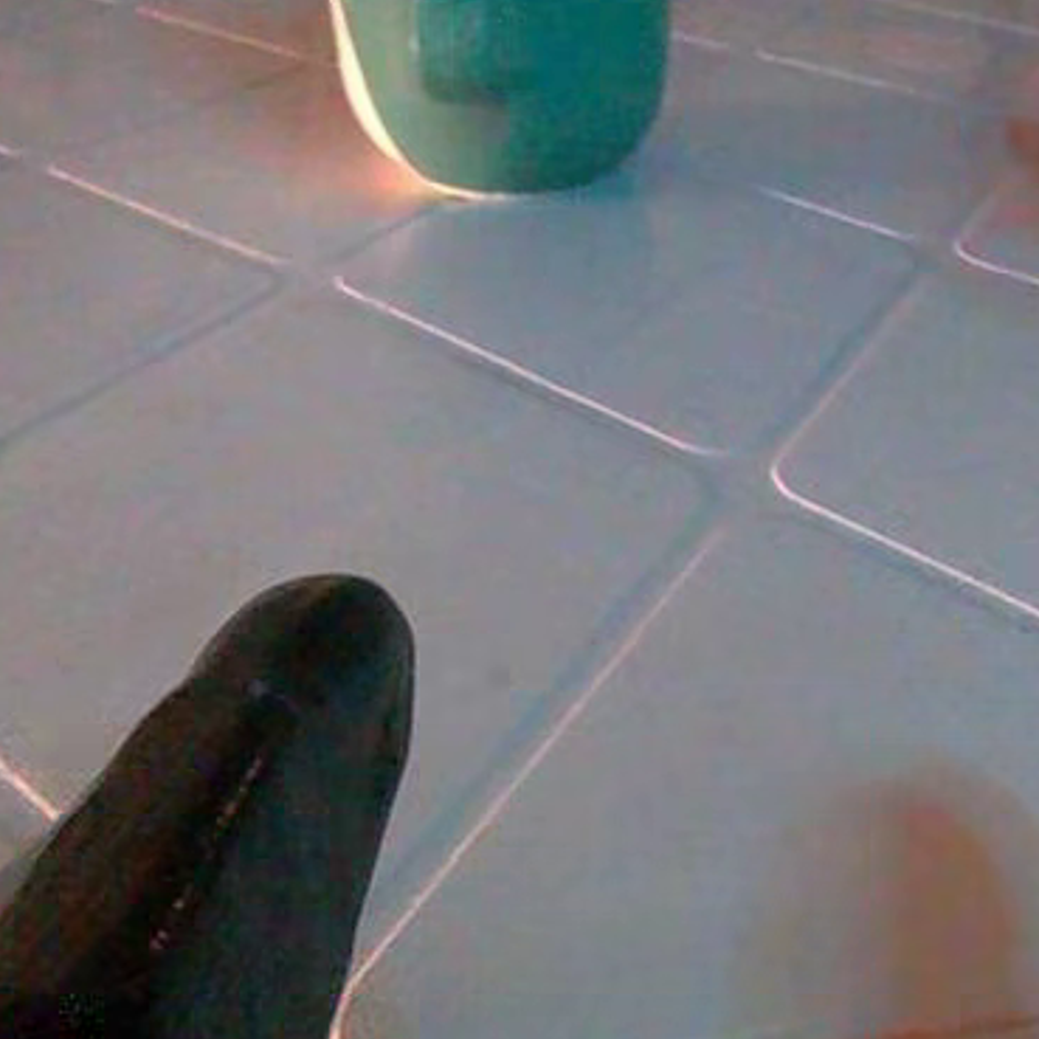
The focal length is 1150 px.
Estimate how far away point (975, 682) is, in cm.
15.1
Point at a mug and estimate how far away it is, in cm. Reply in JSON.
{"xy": [502, 40], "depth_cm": 22.5}
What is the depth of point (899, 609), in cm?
16.2
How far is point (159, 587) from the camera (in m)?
0.159
